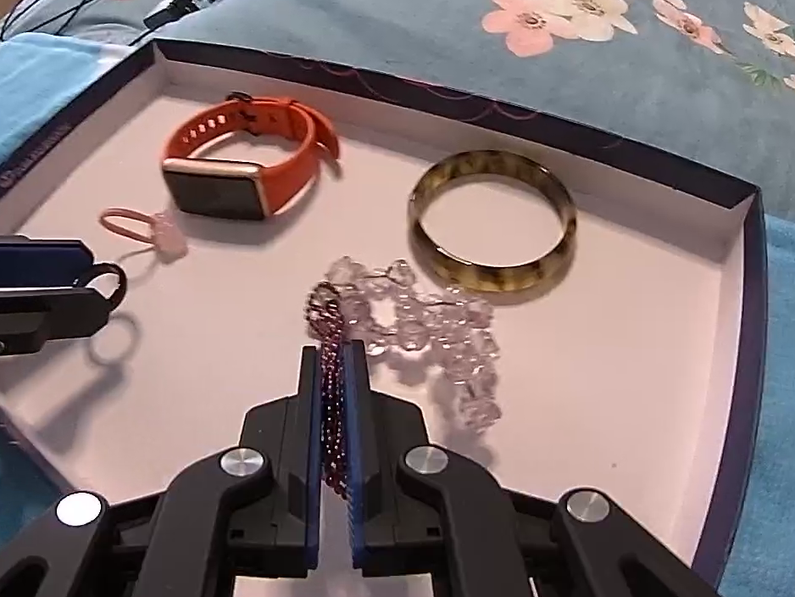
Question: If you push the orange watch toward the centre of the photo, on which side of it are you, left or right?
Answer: left

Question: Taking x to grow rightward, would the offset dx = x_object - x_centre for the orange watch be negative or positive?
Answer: negative

